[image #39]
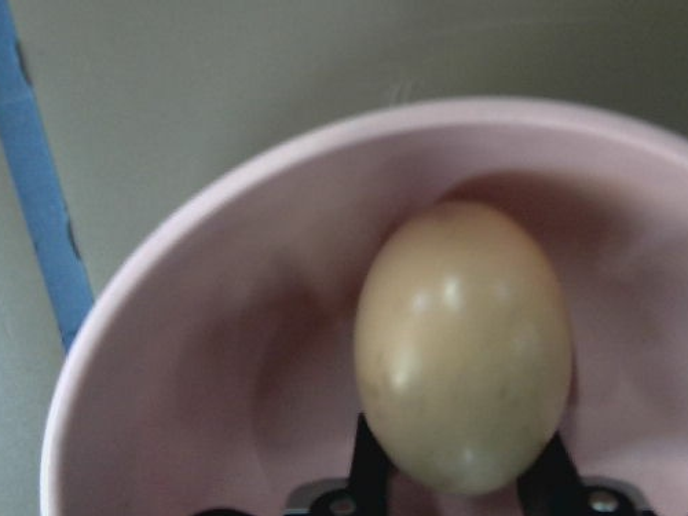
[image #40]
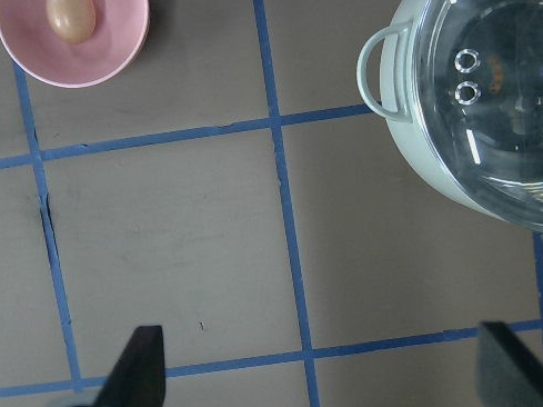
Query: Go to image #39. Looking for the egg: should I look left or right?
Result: right
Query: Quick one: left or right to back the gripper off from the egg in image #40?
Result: right
